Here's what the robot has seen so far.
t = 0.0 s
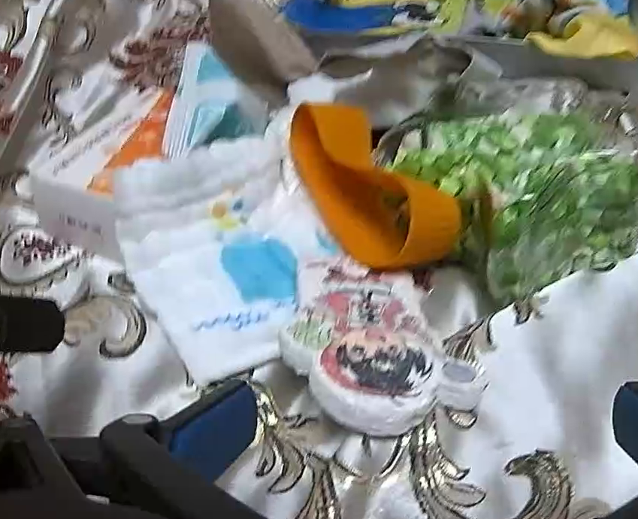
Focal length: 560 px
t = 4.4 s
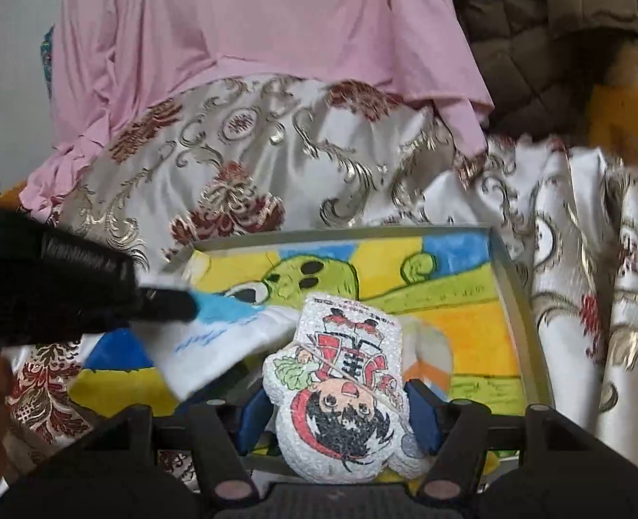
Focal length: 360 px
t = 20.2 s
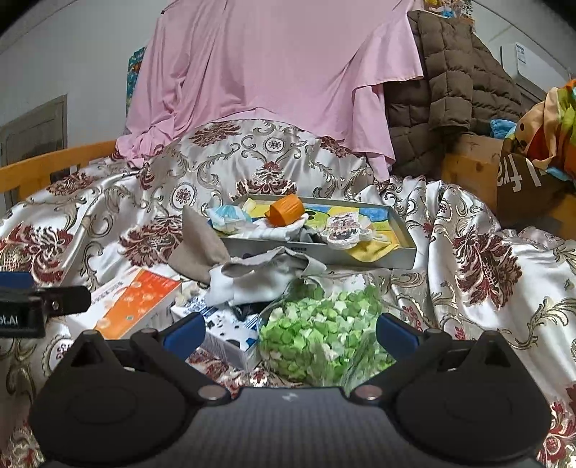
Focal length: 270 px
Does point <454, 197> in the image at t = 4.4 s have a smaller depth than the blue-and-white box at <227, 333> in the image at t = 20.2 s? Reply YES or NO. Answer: NO
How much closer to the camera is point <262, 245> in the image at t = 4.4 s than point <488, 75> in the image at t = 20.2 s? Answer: 15.8 cm
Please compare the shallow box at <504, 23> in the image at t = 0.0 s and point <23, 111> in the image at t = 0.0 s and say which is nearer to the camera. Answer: Point <23, 111> in the image at t = 0.0 s
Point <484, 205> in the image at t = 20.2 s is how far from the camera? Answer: 44.7 cm
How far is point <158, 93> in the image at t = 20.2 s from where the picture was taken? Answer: 96.2 cm
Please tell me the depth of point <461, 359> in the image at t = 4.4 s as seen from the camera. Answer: 23.4 cm
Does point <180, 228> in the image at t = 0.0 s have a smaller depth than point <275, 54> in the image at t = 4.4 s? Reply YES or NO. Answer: YES
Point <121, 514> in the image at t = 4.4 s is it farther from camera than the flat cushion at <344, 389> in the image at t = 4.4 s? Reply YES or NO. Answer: NO
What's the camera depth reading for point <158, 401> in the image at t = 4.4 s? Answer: 25.4 cm
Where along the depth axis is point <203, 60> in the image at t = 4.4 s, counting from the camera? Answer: 74.9 cm
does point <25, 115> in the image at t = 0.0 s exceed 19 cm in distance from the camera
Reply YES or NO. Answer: YES
